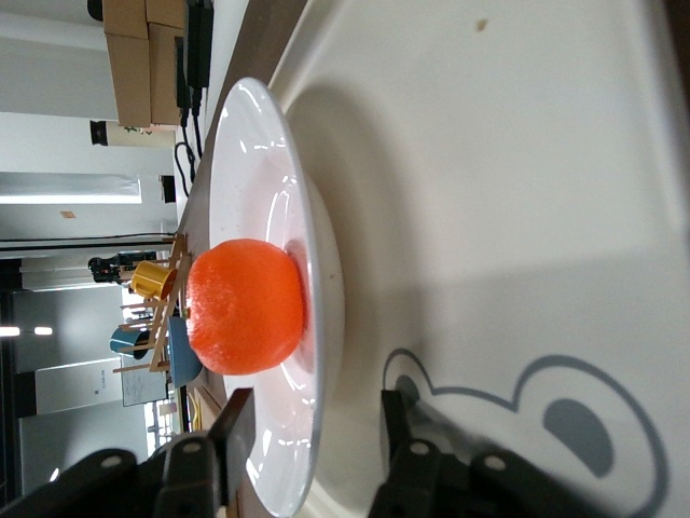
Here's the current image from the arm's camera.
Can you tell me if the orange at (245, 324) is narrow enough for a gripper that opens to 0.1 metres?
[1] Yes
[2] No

[1]

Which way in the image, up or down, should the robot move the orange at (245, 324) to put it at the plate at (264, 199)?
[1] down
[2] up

[2]

